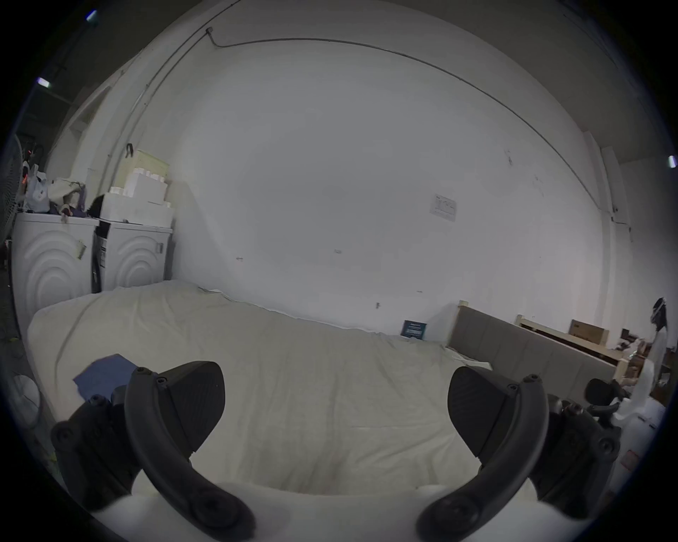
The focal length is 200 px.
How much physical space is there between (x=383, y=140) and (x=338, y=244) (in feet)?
2.78

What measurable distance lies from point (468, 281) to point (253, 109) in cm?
217.3

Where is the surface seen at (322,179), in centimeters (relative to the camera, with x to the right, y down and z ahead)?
(-11.2, -61.5, 123.5)

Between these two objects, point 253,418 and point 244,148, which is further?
point 244,148

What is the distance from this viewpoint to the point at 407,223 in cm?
128.2

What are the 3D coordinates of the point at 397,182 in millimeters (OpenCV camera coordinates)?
(398, -614, 1260)

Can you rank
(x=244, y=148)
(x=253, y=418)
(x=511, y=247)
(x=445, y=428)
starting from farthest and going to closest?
(x=511, y=247)
(x=244, y=148)
(x=445, y=428)
(x=253, y=418)

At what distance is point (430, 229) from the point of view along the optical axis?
4.236 feet

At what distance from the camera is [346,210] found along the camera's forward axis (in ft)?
4.13

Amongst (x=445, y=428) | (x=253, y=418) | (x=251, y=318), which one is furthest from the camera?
(x=251, y=318)

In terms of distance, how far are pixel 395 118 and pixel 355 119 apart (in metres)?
0.33

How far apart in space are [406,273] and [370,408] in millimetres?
961

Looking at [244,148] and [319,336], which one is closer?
[319,336]

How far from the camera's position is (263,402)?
42.4 centimetres

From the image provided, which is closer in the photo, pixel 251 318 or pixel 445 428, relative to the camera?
pixel 445 428

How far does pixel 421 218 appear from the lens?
4.212ft

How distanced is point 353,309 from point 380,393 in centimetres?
73.2

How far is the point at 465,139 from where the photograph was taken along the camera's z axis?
125.4 cm

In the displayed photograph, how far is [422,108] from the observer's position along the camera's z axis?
121.7cm

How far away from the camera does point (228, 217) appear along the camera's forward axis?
4.040ft

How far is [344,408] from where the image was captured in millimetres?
484

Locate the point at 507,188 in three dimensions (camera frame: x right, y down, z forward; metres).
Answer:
(1.531, -0.760, 1.298)

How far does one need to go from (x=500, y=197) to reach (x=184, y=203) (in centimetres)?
263.7
